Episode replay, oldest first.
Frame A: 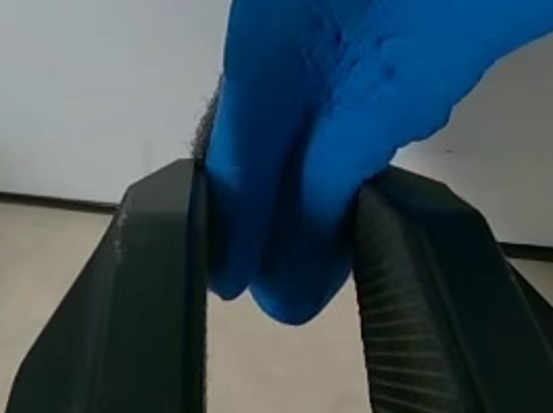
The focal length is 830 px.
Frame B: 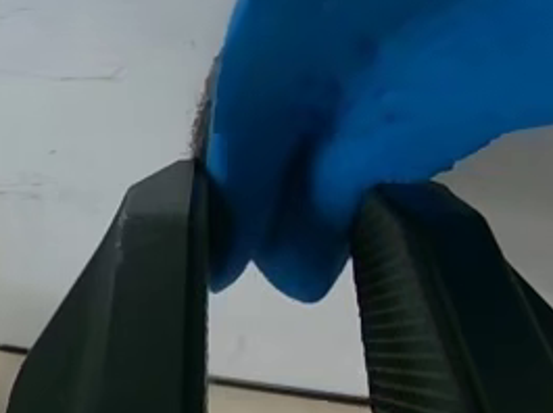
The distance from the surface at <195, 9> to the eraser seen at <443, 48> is 0.03 m.
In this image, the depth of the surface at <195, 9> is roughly 0.10 m.
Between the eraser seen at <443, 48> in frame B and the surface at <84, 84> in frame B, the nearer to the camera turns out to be the eraser seen at <443, 48> in frame B.
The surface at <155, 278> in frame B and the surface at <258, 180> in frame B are 0.02 m apart.
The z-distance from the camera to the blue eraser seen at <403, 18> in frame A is 0.08 m.
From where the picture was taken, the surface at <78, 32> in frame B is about 0.10 m away.
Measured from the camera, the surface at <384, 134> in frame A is 0.09 m away.
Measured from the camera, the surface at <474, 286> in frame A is 0.08 m away.
